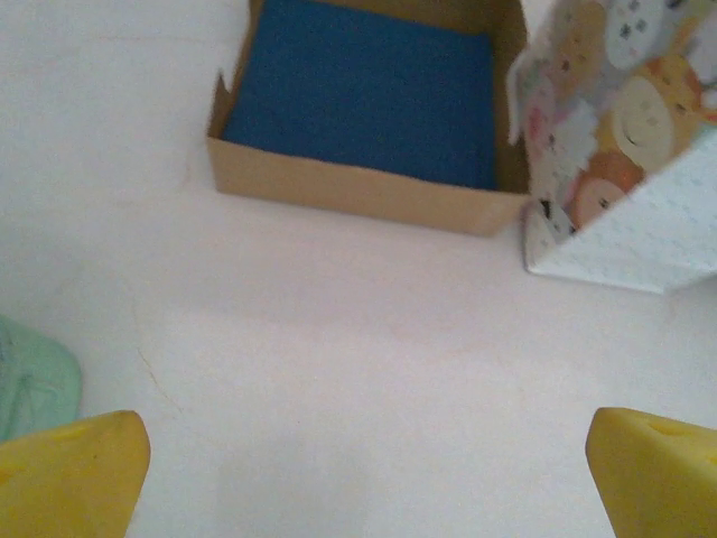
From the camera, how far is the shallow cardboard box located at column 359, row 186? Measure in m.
about 0.281 m
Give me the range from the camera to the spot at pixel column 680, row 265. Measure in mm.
about 284 mm
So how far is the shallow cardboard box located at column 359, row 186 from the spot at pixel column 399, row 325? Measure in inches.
about 3.7 in
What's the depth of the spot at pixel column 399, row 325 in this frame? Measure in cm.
about 29.2 cm
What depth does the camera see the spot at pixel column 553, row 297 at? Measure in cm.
about 31.7 cm
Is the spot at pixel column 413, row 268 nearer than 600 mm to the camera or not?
yep
